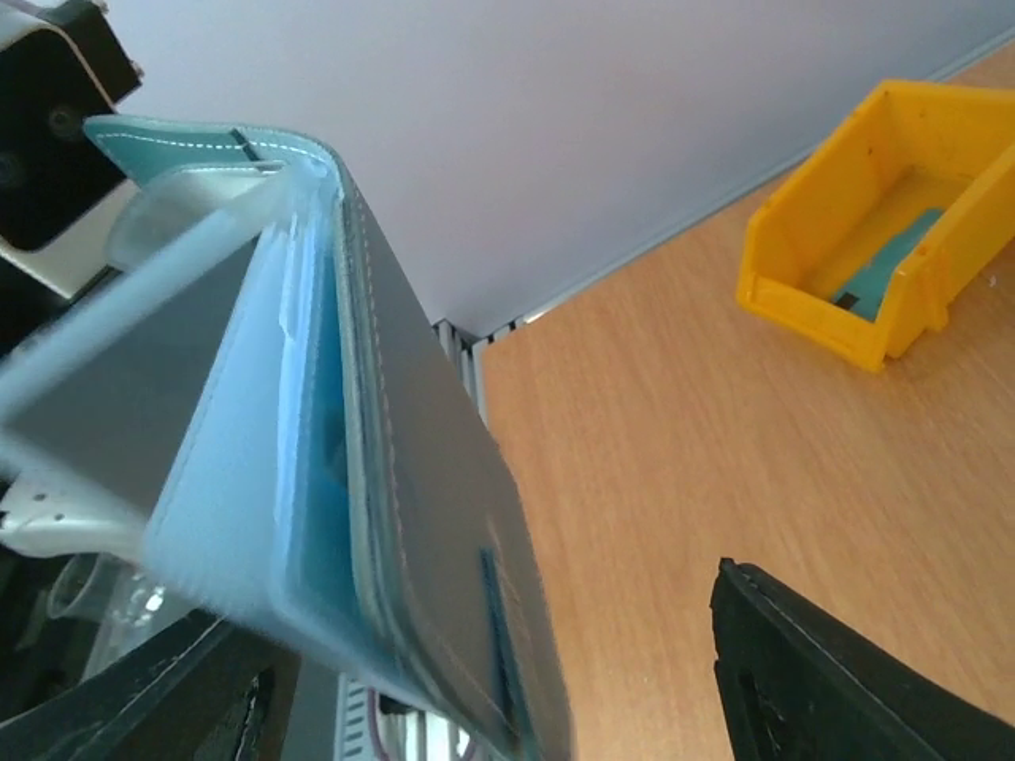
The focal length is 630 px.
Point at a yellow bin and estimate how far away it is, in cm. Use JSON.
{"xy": [885, 222], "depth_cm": 46.0}
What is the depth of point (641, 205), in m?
0.643
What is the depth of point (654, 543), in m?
0.435
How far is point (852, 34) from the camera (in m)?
0.538
